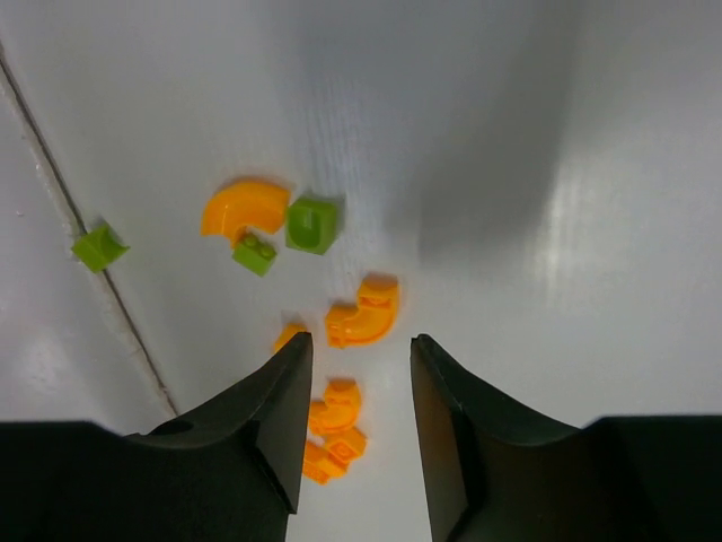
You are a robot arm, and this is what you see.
Query: If the green lego located at 96,248 were dragged vertically to the bottom of the photo, would the bottom-right quarter contain it?
Result: No.
Query: As the wrist camera sees it, which direction, left or right, brings the gripper toward contact with the smaller green brick located at 254,254?
Result: Left.
Query: From which side should air be blown at the green lego located at 96,248 to move it toward the photo's middle, right or left?
Result: Left.
Query: Would packing the smaller green brick located at 254,254 away shrink the tally of items right of the gripper in the camera's view?
Result: No.
Query: Of the gripper's left or right sides in the wrist camera view, which one has the orange curved brick located at 252,202?
Result: Left.
